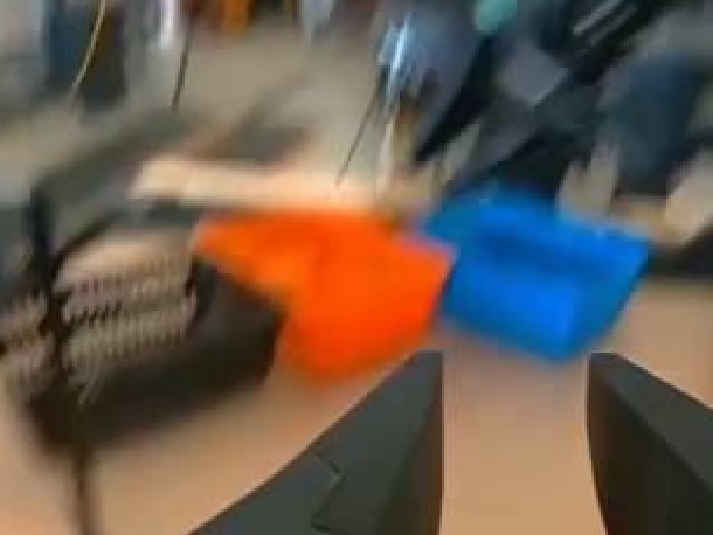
From the lens, the surface at (104, 445) is about 41.2 centimeters away.
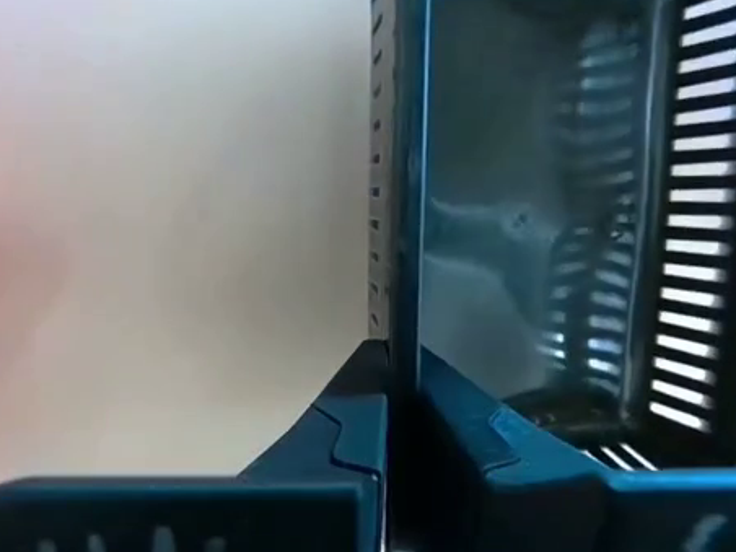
From the lens, the surface at (302, 111) is about 16.4 centimeters away.
